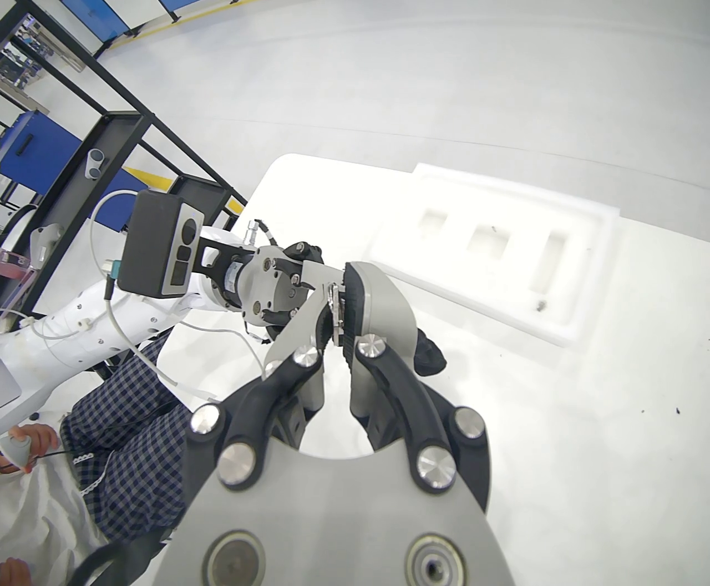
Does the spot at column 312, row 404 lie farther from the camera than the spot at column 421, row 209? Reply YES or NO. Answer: NO
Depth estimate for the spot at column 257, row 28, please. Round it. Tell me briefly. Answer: Depth: 234 centimetres.
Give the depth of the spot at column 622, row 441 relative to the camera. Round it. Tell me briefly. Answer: 29 centimetres from the camera.
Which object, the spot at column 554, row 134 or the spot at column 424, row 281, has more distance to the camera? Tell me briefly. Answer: Probably the spot at column 554, row 134.
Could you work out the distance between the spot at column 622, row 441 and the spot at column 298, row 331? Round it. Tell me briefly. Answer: Somewhere around 45 centimetres.
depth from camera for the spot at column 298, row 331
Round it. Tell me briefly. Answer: That's 10 centimetres.
